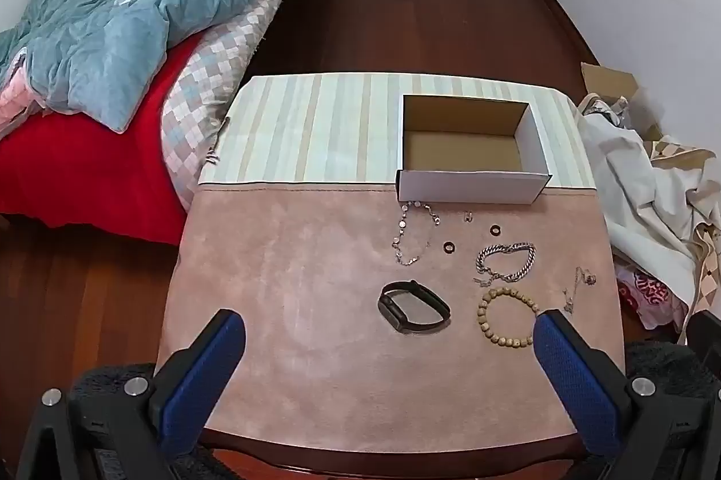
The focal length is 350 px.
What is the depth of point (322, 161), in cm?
47.4
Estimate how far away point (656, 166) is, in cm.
70.9
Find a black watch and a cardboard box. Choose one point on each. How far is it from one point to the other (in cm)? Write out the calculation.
Black watch: pixel (392, 312), depth ≈ 36.0 cm
Cardboard box: pixel (465, 150), depth ≈ 48.1 cm
Gap across the image ≈ 21.9 cm
Depth gap = 48.1 − 36.0 = 12.1 cm
Straight-line distance = √(gap across the image² + depth gap²) = √(21.9² + 12.1²) = 25.0 cm
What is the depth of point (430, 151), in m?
0.48
